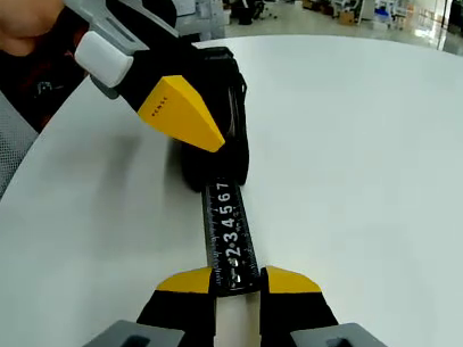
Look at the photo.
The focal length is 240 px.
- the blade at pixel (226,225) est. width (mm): 23
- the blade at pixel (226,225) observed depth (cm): 13
